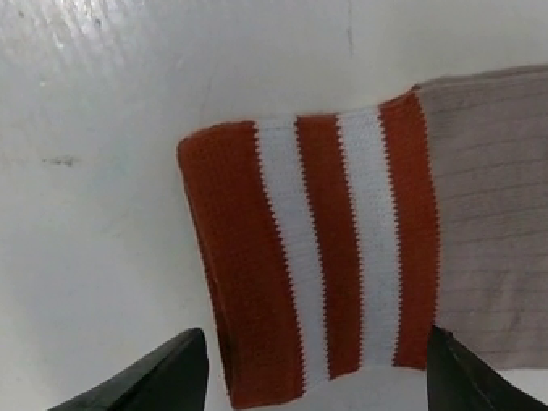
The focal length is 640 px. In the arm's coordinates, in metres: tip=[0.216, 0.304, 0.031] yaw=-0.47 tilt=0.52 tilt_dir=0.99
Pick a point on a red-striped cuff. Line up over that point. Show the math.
Red-striped cuff: at (314, 212)
Going straight down, the gripper lands at: (312, 324)
Offset right in the picture ≈ 0.001 m
Offset up in the picture ≈ 0.029 m
Picture right, in the arm's axes = (cos(yaw), sin(yaw)) = (cos(-0.47), sin(-0.47)) = (0.892, -0.453)
Picture up, in the arm's axes = (-sin(yaw), cos(yaw)) = (0.453, 0.892)
Move = offset right * picture right + offset up * picture up = 0.001 * (0.892, -0.453) + 0.029 * (0.453, 0.892) = (0.014, 0.025) m
New position = tip + move = (0.216, 0.304) + (0.014, 0.025) = (0.230, 0.329) m
Length of the move = sqrt(0.014^2 + 0.025^2) = 0.029 m
Already lined up (within 0.02 m)? 0.029 >= 0.02, so no
